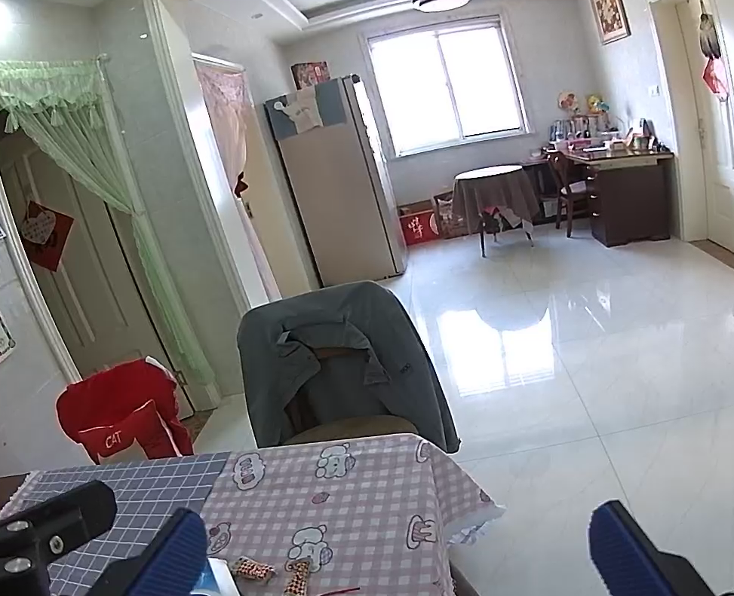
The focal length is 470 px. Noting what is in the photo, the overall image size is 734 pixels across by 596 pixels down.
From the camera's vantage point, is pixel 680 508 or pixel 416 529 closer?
pixel 416 529

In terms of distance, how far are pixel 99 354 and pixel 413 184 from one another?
3590mm

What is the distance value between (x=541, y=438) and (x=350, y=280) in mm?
2675

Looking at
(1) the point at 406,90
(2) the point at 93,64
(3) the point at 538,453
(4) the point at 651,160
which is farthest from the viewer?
(1) the point at 406,90

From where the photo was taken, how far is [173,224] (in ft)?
7.706

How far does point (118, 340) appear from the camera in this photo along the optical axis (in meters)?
2.396

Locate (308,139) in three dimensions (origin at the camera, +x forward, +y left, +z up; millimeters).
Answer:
(3662, 483, 1323)

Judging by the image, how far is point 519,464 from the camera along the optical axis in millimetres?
1535

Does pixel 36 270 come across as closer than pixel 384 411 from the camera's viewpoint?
No

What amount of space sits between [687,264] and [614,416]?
1.915m

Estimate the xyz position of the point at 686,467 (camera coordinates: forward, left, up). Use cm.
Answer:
(122.8, -108.9, -53.5)

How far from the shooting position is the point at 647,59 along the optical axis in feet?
9.982

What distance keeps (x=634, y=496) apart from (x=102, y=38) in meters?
3.268

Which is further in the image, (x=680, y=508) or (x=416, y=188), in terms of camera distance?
(x=416, y=188)

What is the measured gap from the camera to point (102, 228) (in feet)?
7.316

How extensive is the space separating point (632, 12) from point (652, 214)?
1.858 m

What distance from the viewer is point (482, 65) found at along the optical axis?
4.444 metres

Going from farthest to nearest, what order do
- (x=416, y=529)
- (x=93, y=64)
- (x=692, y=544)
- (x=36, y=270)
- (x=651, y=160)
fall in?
(x=651, y=160) → (x=36, y=270) → (x=93, y=64) → (x=692, y=544) → (x=416, y=529)

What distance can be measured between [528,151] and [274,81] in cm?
270.3

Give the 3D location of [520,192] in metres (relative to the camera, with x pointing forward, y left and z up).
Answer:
(3.703, -1.261, 0.922)

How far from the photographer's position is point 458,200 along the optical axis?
389.9 cm

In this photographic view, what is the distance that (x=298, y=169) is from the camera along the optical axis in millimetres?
3766

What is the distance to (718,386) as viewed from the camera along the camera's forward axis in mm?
1537
